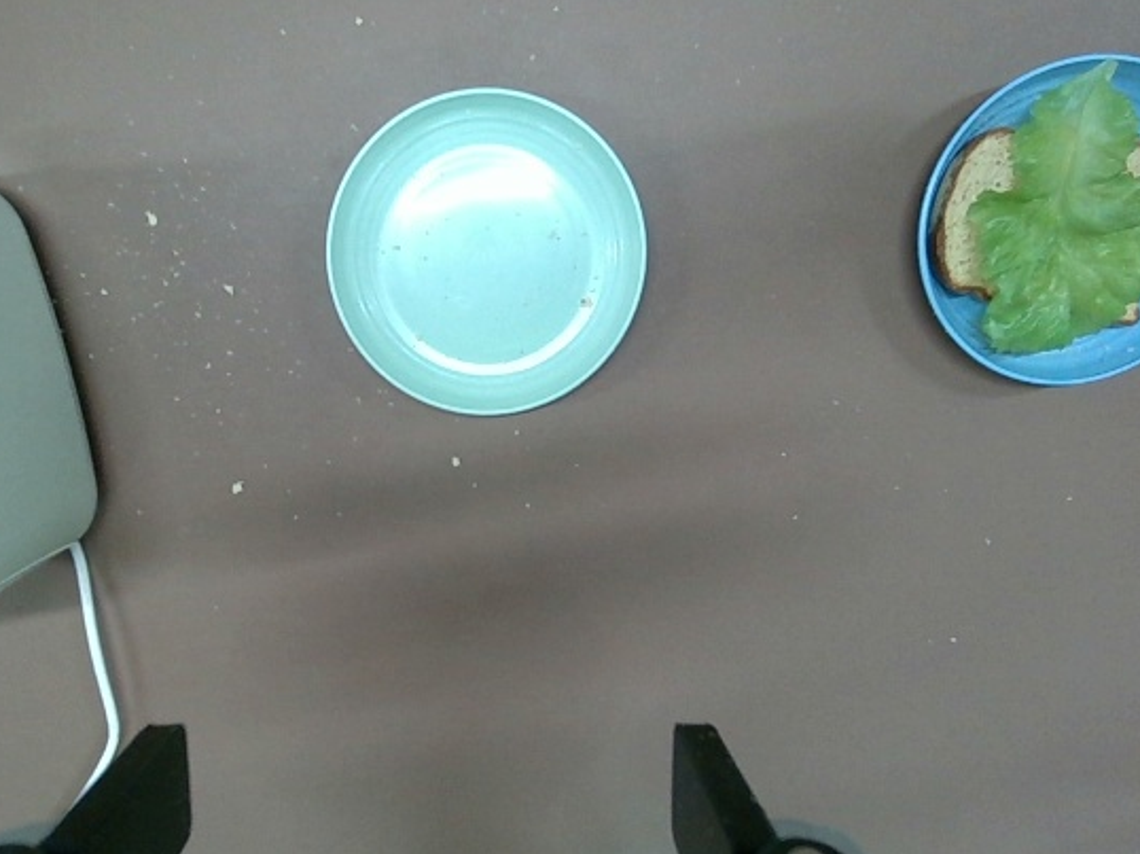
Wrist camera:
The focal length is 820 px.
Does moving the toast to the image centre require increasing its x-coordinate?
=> no
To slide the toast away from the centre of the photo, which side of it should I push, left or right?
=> left
